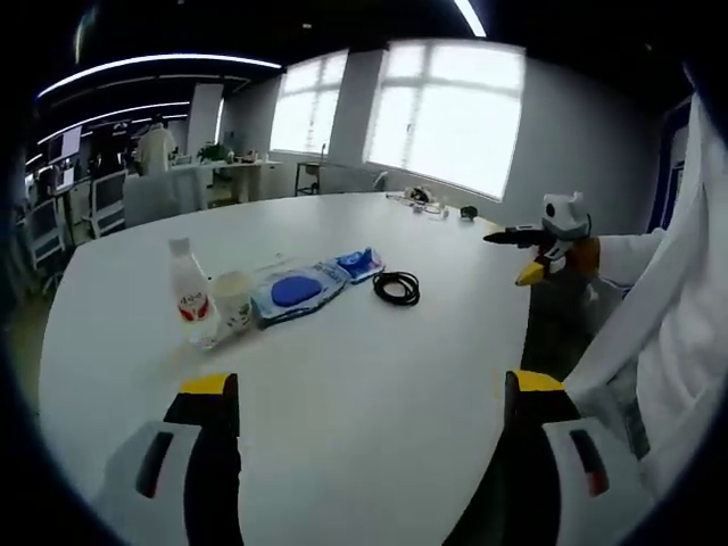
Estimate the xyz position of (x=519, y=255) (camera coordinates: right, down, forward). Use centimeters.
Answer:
(74.6, -8.1, 105.4)

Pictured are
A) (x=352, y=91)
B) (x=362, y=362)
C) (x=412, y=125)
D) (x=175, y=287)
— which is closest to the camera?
(x=175, y=287)

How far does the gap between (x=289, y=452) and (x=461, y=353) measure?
1.062ft

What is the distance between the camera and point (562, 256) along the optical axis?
28.4 centimetres

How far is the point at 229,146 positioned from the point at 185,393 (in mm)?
6873

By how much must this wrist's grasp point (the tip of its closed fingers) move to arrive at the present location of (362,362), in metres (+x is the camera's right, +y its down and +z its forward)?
(-0.012, 0.087, 0.220)

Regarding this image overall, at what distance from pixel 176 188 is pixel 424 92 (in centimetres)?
253.1

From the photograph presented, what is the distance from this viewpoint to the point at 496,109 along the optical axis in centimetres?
171.3

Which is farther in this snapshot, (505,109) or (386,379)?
(505,109)

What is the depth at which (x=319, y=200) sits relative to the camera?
1210 mm

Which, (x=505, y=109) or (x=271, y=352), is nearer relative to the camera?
(x=271, y=352)

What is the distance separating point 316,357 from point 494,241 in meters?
0.375

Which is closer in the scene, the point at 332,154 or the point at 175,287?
the point at 175,287

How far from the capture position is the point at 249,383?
0.263 metres

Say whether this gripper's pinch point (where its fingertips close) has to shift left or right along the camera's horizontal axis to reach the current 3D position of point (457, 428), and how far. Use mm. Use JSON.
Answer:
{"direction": "right", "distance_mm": 117}

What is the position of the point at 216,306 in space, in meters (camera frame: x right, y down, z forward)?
(-0.234, 0.053, 0.304)

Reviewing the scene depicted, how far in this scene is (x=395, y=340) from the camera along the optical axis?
399 mm

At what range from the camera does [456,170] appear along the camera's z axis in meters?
2.198

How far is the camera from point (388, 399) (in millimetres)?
290

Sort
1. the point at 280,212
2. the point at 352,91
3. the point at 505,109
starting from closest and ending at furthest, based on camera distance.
the point at 280,212
the point at 505,109
the point at 352,91

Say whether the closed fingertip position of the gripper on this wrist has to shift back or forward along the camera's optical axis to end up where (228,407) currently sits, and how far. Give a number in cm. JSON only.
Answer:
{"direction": "back", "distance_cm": 5.3}

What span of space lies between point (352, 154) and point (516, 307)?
2.866 m

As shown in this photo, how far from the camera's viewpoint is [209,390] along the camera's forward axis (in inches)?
2.91

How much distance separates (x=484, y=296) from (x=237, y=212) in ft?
3.109

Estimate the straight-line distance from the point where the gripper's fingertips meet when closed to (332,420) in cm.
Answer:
18.5

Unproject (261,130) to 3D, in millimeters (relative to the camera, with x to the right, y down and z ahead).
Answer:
(-2294, -2909, 3941)

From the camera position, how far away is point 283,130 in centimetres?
357.7
